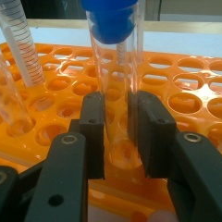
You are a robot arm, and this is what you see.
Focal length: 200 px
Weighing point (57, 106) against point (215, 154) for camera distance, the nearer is point (215, 154).
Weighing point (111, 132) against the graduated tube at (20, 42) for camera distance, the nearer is point (111, 132).
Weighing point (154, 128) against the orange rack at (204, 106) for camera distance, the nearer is point (154, 128).
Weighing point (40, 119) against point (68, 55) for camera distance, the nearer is point (40, 119).
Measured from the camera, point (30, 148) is 11 cm away.
